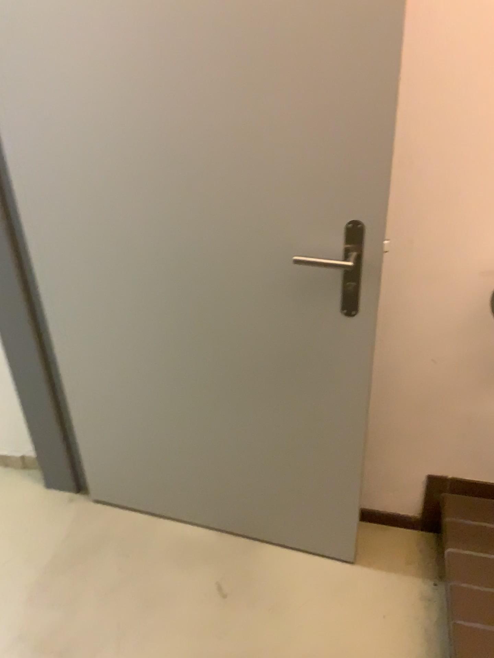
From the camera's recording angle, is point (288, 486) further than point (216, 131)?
Yes

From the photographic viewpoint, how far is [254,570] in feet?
5.51

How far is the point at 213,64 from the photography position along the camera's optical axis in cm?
109

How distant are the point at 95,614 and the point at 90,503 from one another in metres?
0.43

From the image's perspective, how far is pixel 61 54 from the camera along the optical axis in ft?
3.92

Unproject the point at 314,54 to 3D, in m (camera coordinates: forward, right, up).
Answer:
(1.04, 0.13, 0.50)

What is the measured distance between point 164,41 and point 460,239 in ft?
2.60

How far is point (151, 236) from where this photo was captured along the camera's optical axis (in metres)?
1.35

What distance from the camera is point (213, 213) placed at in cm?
125

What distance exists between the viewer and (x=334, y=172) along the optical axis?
3.72 feet

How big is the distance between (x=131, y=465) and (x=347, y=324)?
92 centimetres

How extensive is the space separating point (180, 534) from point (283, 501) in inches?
15.4

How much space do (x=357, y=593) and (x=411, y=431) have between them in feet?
1.62

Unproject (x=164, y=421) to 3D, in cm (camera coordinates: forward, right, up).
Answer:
(165, -24, -30)

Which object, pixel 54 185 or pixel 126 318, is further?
pixel 126 318

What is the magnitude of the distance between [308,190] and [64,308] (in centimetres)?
81

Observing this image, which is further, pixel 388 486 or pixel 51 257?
pixel 388 486

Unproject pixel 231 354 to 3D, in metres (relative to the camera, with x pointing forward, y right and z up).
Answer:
(1.44, -0.04, -0.09)

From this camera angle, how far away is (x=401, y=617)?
153cm

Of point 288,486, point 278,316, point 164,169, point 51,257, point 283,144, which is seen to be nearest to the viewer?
point 283,144

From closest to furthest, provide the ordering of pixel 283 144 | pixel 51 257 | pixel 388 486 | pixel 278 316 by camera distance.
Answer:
1. pixel 283 144
2. pixel 278 316
3. pixel 51 257
4. pixel 388 486

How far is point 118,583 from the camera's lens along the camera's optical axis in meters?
1.65

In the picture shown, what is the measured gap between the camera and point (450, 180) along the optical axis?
124 centimetres
